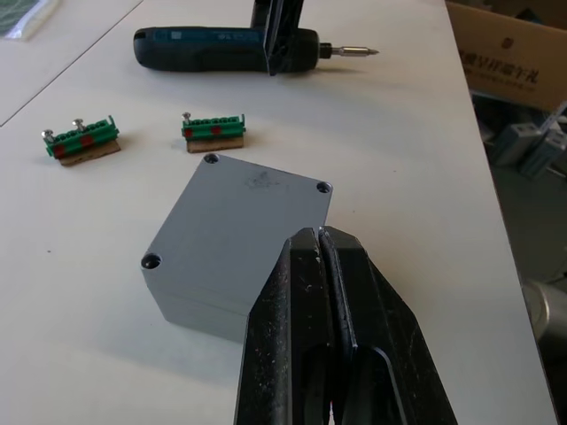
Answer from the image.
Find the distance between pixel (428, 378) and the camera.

Approx. 5.6 cm

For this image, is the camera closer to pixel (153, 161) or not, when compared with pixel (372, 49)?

Yes

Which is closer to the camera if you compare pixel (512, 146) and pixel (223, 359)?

Pixel (223, 359)

